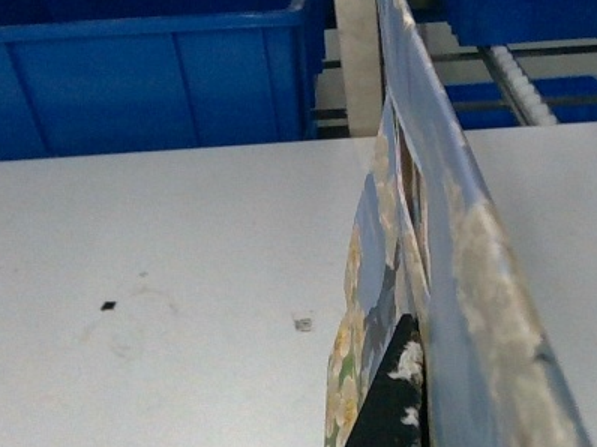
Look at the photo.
> Say the depth of the point at column 167, row 144.
743 mm.
> What's the straight distance from the point at column 279, row 392 over to the point at column 305, row 350?
38 mm.
> What's the distance to the point at column 279, row 392 from the camera position?
435 mm.
> What's the range from the camera to the point at column 569, row 257?
484 mm.
> What is the depth value of the point at column 78, row 236?
597 mm.
> Does the gap between the lens and the point at column 243, row 426 exceed 200 mm? Return a boolean.
True
